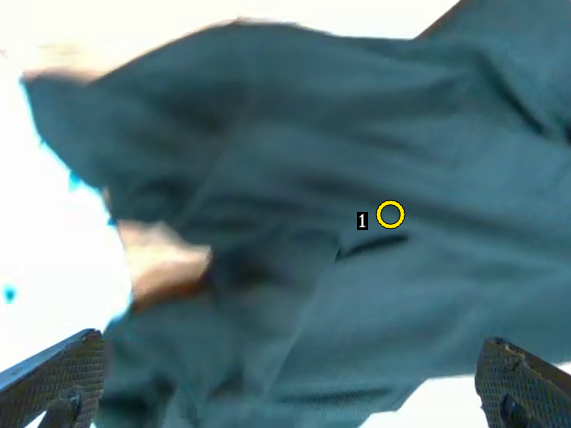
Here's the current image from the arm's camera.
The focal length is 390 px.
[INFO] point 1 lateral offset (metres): 0.075 to the right
